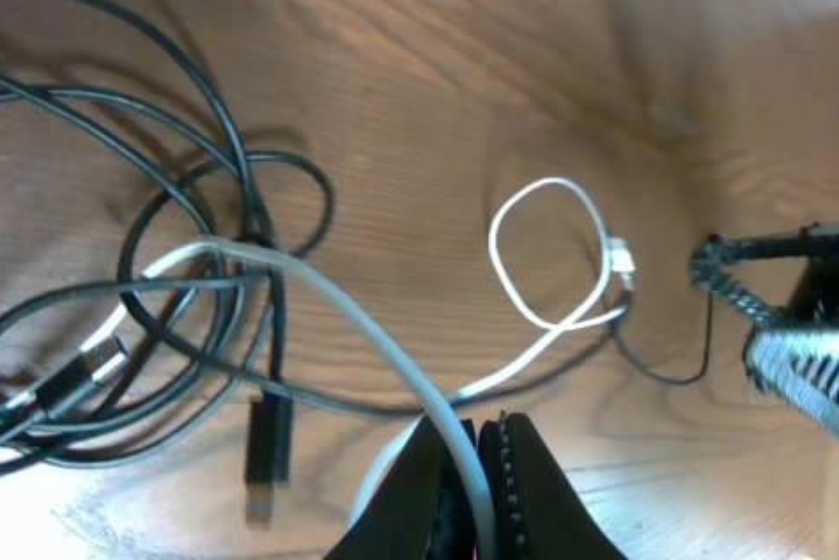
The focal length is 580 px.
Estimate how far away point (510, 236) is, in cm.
37.7
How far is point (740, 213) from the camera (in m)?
0.604
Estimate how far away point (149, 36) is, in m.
0.226
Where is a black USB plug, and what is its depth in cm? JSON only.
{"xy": [269, 410], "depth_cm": 27.4}
